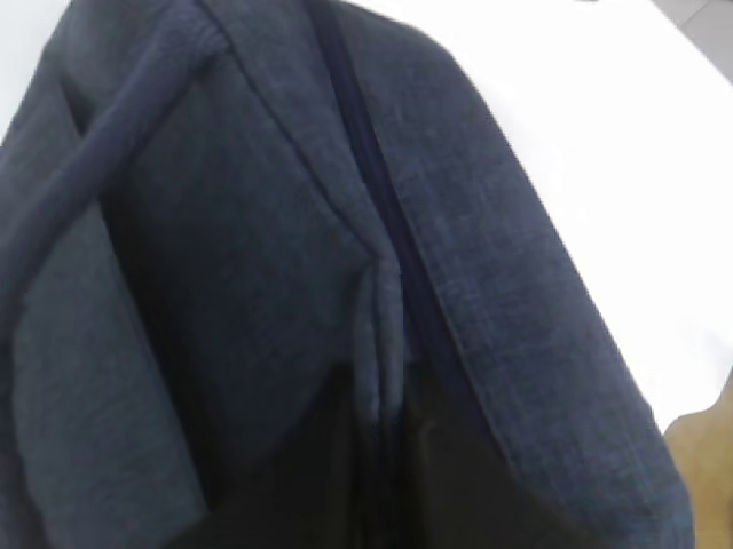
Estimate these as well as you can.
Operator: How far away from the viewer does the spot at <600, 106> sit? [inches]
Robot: 19.8 inches
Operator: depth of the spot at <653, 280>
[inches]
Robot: 17.5 inches
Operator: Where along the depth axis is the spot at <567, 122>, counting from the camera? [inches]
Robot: 18.7 inches
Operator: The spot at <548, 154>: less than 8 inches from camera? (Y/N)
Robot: N
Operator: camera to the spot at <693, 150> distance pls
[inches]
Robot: 21.3 inches
